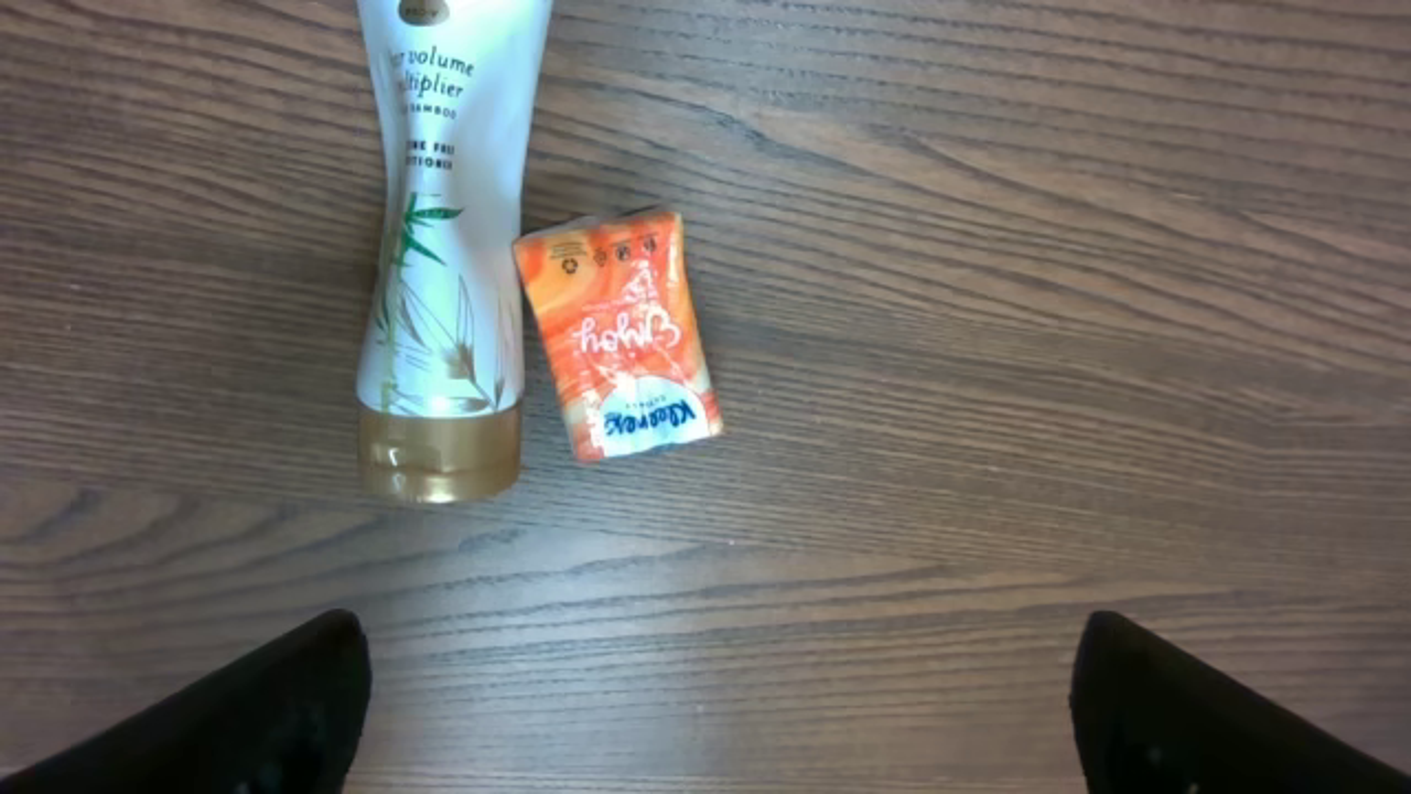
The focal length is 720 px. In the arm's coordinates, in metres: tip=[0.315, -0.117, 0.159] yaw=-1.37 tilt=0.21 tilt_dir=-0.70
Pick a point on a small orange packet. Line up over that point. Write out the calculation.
Small orange packet: pixel (600, 265)
Spot straight below the gripper: (631, 367)
Offset right in the image ≈ -0.008 m
Offset up in the image ≈ 0.031 m
Image right, in the arm's axes = (cos(yaw), sin(yaw)) = (cos(-1.37), sin(-1.37)) = (0.199, -0.980)
Image up, in the arm's axes = (-sin(yaw), cos(yaw)) = (0.980, 0.199)
Move = offset right × image right + offset up × image up = -0.008 × (0.199, -0.980) + 0.031 × (0.980, 0.199) = (0.029, 0.014) m
New position = tip + move = (0.315, -0.117) + (0.029, 0.014) = (0.344, -0.103) m
Distance to move = √(0.029² + 0.014²) = 0.032 m
Lined up before moving (within 0.02 m)? 0.032 ≥ 0.02, so no
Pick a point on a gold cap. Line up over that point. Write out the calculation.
Gold cap: pixel (433, 459)
Spot straight below the gripper: (631, 367)
Offset right in the image ≈ -0.058 m
Offset up in the image ≈ -0.020 m
Image right, in the arm's axes = (cos(yaw), sin(yaw)) = (cos(-1.37), sin(-1.37)) = (0.199, -0.980)
Image up, in the arm's axes = (-sin(yaw), cos(yaw)) = (0.980, 0.199)
Move = offset right × image right + offset up × image up = -0.058 × (0.199, -0.980) + (-0.020) × (0.980, 0.199) = (-0.031, 0.053) m
New position = tip + move = (0.315, -0.117) + (-0.031, 0.053) = (0.284, -0.064) m
Distance to move = √((-0.031)² + 0.053²) = 0.061 m
Lined up before moving (within 0.02 m)? 0.061 ≥ 0.02, so no
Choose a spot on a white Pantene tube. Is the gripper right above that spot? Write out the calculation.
White Pantene tube: pixel (453, 47)
Spot straight below the gripper: (631, 367)
Offset right in the image ≈ -0.042 m
Offset up in the image ≈ 0.087 m
Image right, in the arm's axes = (cos(yaw), sin(yaw)) = (cos(-1.37), sin(-1.37)) = (0.199, -0.980)
Image up, in the arm's axes = (-sin(yaw), cos(yaw)) = (0.980, 0.199)
Move = offset right × image right + offset up × image up = -0.042 × (0.199, -0.980) + 0.087 × (0.980, 0.199) = (0.077, 0.058) m
New position = tip + move = (0.315, -0.117) + (0.077, 0.058) = (0.392, -0.059) m
Distance to move = √(0.077² + 0.058²) = 0.096 m
Lined up (within 0.02 m)? 0.096 ≥ 0.02, so no
